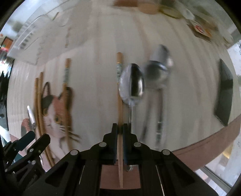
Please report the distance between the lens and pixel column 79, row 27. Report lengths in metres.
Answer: Somewhere near 0.145 m.
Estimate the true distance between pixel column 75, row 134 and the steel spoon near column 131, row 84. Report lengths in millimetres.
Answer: Approximately 107 mm.
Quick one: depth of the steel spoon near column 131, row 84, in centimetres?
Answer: Around 10.5 cm.
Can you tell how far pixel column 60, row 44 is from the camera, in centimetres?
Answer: Around 14.6 cm.
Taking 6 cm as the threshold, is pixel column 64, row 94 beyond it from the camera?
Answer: Yep
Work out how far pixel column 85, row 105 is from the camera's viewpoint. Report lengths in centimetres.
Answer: 12.6 cm, roughly.
